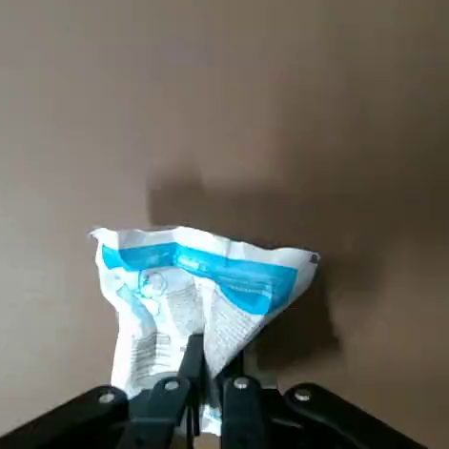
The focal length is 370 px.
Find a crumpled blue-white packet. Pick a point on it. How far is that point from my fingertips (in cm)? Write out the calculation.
Where the fingertips would meet: pixel (218, 351), depth ≈ 15.6 cm
Crumpled blue-white packet: pixel (199, 296), depth ≈ 14.2 cm
Forward = object depth − fingertip depth = 14.2 − 15.6 = -1.4 cm
Right of the fingertips ≈ -0.6 cm
Down from the fingertips ≈ -2.6 cm
Total distance = √(forward² + right² + down²) = √((-1.4)² + (-0.6)² + (-2.6)²) = 3.0 cm
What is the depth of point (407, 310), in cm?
17.1
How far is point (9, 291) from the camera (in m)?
0.180
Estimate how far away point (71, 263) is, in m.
0.173
